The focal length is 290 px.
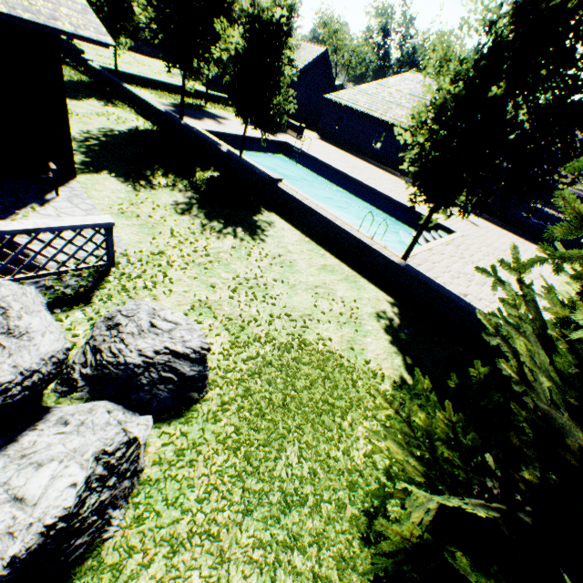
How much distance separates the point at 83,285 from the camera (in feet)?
17.3

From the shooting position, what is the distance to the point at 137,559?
2828 millimetres

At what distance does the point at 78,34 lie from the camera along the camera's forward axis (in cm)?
568

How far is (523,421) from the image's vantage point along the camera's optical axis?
301 centimetres

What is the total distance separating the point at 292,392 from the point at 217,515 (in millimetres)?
1989

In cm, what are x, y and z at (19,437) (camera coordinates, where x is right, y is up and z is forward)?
(-270, -145, 289)

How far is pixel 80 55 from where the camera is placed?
21.0 metres

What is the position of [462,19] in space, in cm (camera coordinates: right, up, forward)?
(399, 635, 680)

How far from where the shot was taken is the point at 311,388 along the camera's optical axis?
195 inches

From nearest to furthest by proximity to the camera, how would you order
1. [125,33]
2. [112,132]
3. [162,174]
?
[162,174]
[112,132]
[125,33]

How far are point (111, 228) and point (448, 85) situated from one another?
7.62 m

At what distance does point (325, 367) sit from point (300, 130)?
997 inches

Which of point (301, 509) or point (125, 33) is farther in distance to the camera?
point (125, 33)

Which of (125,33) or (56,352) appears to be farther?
(125,33)

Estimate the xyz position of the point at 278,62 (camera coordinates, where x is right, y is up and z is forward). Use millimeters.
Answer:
(-493, 8559, 10891)

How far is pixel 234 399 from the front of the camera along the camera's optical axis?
4.40 meters

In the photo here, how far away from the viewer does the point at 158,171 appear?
1056cm

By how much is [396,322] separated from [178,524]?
6.01 meters

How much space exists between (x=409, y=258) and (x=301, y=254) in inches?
189

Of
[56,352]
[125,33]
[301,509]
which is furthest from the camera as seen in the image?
[125,33]

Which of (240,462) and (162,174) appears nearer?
(240,462)

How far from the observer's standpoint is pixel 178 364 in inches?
159

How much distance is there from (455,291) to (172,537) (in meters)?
10.0
